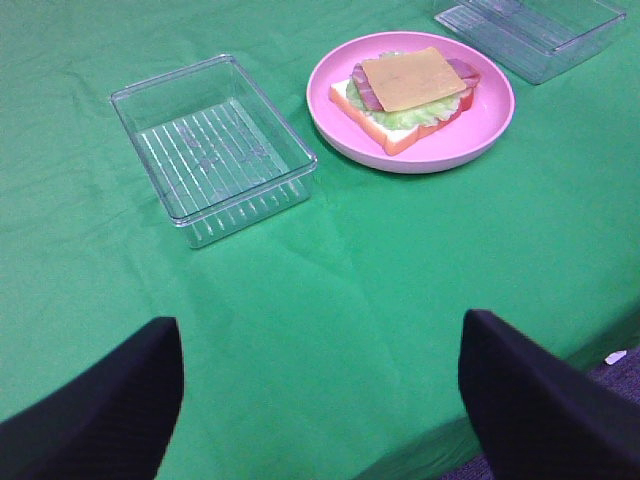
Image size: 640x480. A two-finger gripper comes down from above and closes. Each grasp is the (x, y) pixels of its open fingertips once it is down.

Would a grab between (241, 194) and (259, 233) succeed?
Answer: Yes

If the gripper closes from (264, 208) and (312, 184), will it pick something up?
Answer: No

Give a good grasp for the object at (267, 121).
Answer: [[261, 148], [300, 129]]

